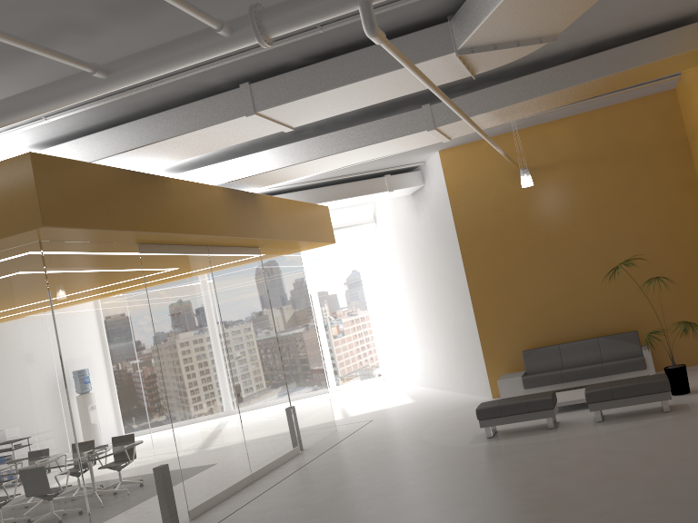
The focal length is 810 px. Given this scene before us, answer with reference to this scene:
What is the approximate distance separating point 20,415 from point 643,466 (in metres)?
6.04

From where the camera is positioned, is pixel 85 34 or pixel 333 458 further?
pixel 333 458

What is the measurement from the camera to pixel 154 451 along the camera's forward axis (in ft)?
29.3

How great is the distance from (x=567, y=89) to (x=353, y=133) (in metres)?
2.69

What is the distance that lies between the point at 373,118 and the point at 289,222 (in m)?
2.64

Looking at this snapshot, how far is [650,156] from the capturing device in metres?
13.4

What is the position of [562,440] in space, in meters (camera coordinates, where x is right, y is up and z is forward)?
(2.50, -2.11, 9.50)

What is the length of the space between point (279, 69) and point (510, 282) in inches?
289

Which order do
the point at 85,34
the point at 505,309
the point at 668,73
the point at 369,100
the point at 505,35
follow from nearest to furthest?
the point at 85,34, the point at 505,35, the point at 369,100, the point at 668,73, the point at 505,309

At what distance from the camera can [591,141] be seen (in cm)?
1364

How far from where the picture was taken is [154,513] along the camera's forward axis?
8.69 meters

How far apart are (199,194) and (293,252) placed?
4.07 metres

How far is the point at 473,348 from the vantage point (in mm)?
14618

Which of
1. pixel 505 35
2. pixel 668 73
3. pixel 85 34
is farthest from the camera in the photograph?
pixel 668 73

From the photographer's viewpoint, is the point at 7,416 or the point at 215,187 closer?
the point at 7,416

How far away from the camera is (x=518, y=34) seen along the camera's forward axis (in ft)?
23.8

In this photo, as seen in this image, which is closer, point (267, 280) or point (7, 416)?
point (7, 416)

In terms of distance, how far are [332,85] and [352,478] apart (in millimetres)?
4802

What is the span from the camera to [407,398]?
1686 centimetres

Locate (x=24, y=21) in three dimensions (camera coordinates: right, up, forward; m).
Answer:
(-2.34, 1.73, 5.79)

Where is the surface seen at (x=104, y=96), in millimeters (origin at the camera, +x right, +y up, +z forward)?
(-2370, 1596, 7773)

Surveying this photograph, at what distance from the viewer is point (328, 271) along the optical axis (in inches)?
869

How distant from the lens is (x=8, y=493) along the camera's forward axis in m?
7.99
